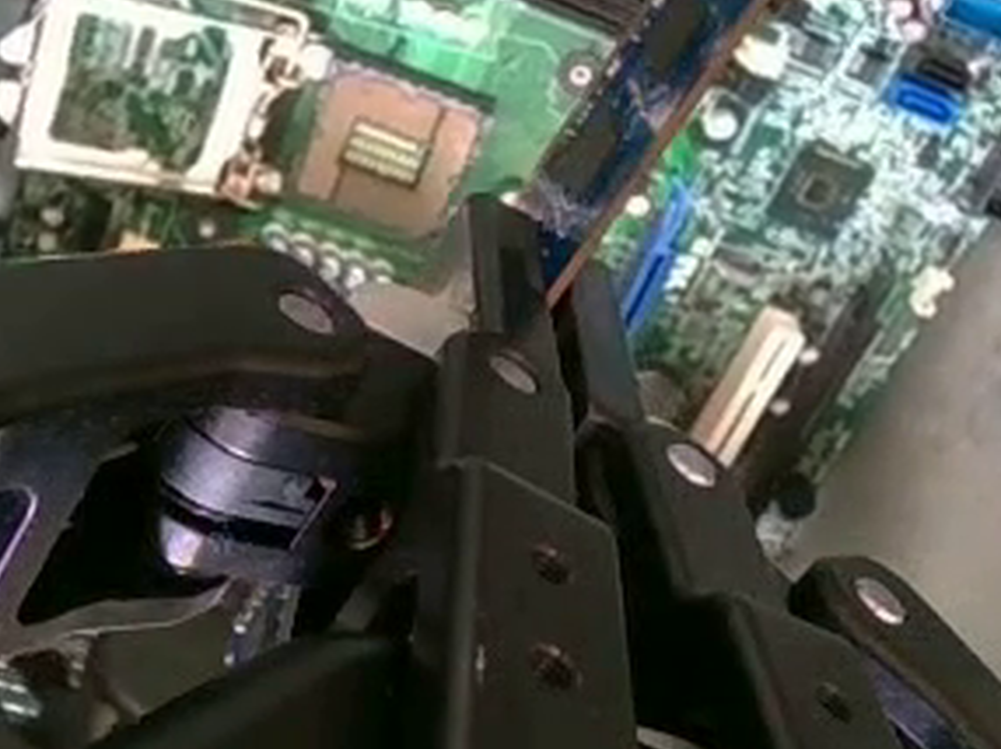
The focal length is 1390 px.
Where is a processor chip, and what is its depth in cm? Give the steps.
Position in the image: (393, 141)
Edges: (313, 130), (464, 173)
Apparent size = sqrt((464 - 313)**2 + (173 - 130)**2) = 157 px
Physical size ~ 4.0 cm
Distance = focal length * physical size / apparent size = 1390 * 4.0 / 157 = 35.4 cm
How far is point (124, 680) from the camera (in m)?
0.304
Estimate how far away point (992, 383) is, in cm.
35.2
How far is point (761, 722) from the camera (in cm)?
8.9
